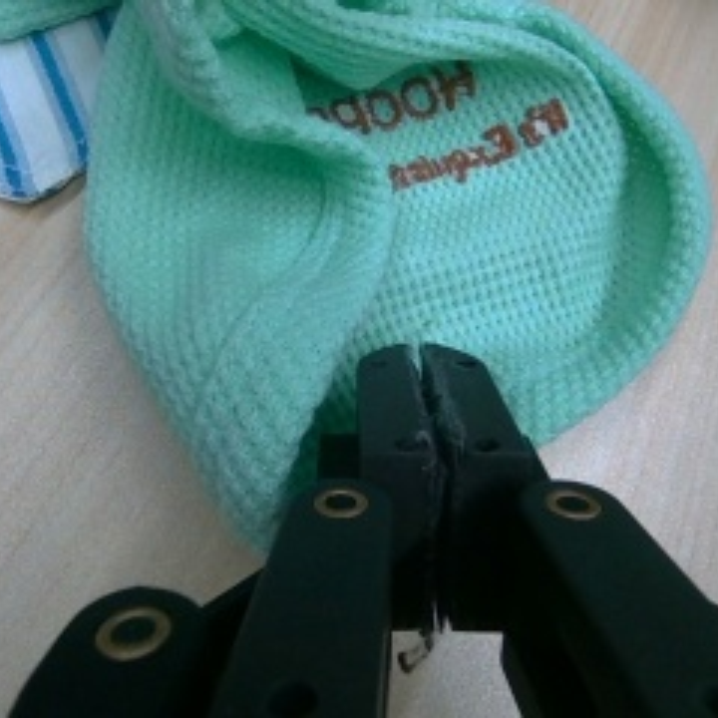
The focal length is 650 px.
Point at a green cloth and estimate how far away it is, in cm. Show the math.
Pixel: (396, 172)
Opposite edges: (108, 306), (661, 104)
Size in the image = sqrt((661 - 108)^2 + (306 - 104)^2) = 589 px
Physical size ≈ 10.1 cm
Distance from the camera = focal length * physical size / size in the image = 650 * 10.1 / 589 = 11.1 cm
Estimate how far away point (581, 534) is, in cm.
6.4
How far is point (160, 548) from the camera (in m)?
0.105
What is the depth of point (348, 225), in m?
0.101
